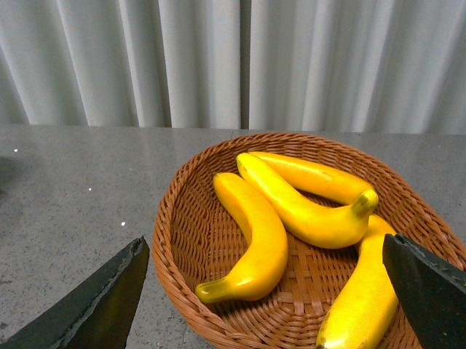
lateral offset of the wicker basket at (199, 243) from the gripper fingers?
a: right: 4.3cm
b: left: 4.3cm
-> b
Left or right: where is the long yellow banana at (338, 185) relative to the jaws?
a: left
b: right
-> b
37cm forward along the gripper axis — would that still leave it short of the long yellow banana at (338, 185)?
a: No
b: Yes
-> a
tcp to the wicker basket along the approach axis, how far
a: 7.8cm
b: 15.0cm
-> b
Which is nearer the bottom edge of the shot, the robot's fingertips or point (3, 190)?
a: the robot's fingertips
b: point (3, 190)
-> a
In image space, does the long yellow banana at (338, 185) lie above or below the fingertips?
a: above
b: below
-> a
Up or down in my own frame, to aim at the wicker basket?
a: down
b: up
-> a
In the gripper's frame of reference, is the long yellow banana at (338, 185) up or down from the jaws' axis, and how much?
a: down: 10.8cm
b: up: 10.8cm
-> a
